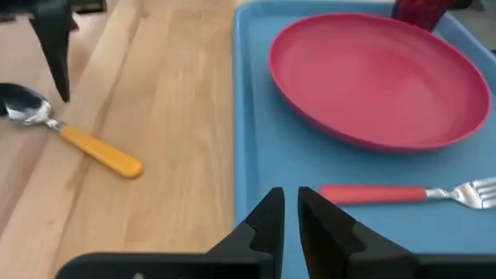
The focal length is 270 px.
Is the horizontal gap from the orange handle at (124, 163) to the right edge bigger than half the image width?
yes
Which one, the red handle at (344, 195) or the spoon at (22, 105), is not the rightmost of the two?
the spoon
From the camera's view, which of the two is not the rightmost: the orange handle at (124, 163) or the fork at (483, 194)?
the orange handle
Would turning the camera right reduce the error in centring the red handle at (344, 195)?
yes
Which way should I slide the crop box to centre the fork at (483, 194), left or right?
right
